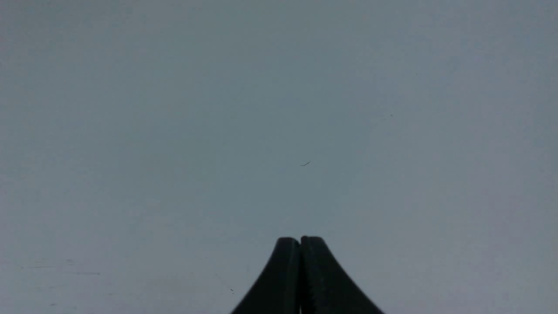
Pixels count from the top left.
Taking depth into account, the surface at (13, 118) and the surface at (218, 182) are 20.9 inches apart.
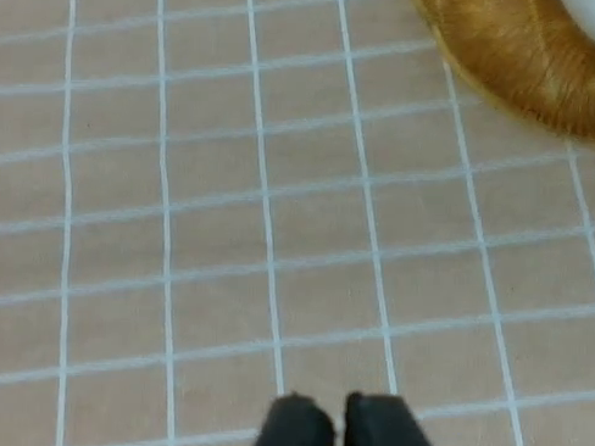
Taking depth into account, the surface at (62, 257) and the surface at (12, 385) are 2.5 inches apart.
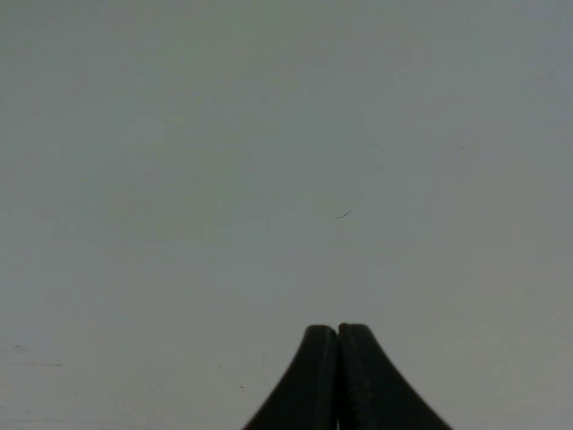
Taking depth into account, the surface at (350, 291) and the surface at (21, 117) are 24.3 inches apart.
